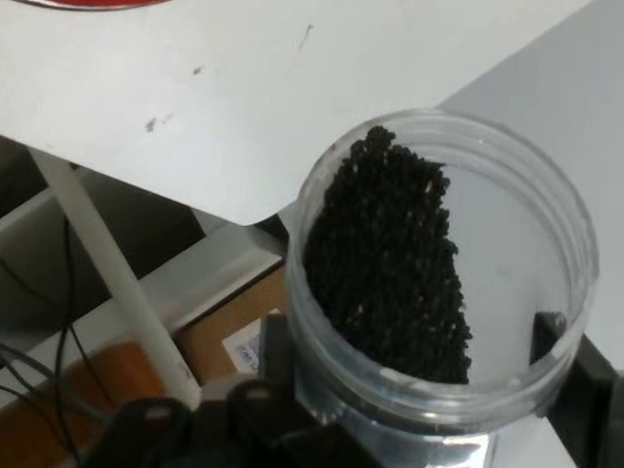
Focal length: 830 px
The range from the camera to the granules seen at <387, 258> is 18.4 centimetres.
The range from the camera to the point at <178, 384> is 105.9 centimetres.
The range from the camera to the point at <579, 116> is 92.6 centimetres.
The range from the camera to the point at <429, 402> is 15.4 centimetres.
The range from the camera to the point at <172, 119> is 48.0 centimetres.
